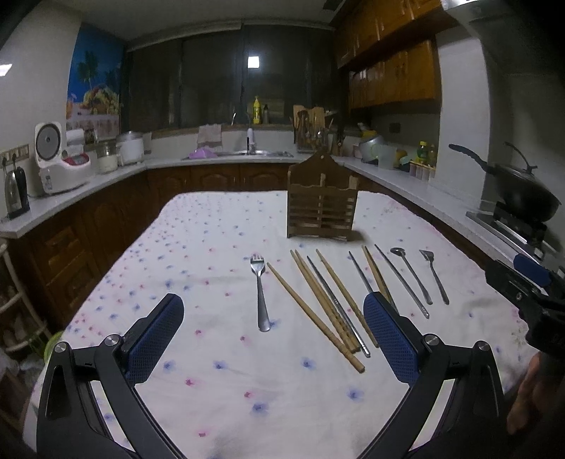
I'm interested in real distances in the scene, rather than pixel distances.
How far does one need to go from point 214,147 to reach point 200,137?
163 mm

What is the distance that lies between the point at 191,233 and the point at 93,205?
0.842 meters

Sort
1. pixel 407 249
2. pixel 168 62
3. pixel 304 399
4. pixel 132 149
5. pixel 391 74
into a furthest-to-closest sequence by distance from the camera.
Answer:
pixel 168 62, pixel 132 149, pixel 391 74, pixel 407 249, pixel 304 399

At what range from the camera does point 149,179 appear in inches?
55.21

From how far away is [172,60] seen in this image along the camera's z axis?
1580 millimetres

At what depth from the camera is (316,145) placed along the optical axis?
1.720 metres

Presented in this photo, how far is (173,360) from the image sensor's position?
192 millimetres

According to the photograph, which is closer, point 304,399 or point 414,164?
point 304,399

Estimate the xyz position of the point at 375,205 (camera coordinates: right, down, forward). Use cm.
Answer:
(34.8, -8.9, 67.2)

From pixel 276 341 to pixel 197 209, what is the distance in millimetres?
486

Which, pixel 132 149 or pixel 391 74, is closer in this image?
pixel 391 74

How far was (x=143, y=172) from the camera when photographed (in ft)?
4.428

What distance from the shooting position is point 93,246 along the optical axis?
84.5 centimetres

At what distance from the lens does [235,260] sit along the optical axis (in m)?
0.383

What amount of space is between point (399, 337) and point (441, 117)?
1203mm

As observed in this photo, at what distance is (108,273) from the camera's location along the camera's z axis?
0.316 metres

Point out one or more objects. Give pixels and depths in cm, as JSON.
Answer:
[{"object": "fork", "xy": [260, 293], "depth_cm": 30.6}]

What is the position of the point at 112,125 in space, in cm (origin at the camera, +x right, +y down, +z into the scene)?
(-164.4, -110.5, 160.3)
